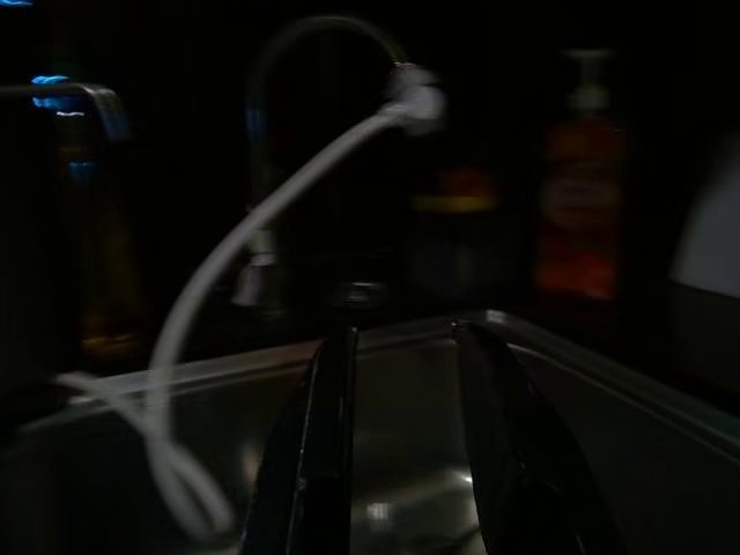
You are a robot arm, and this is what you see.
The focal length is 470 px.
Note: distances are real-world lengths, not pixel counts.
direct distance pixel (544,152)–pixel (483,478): 54 centimeters.
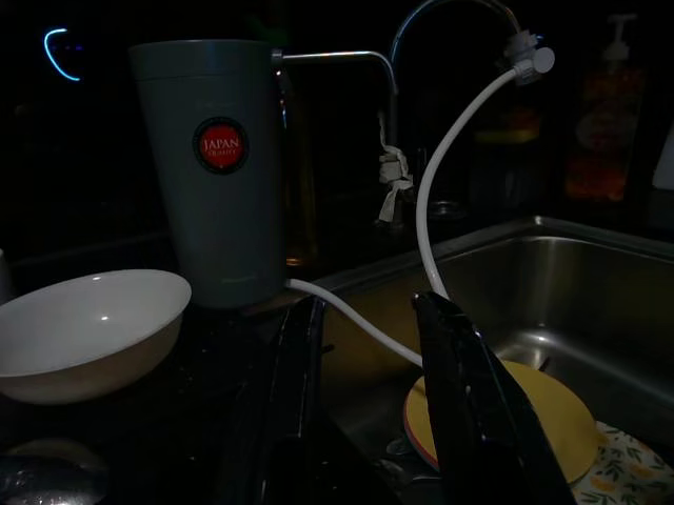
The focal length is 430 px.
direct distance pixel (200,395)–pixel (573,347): 60 centimeters.
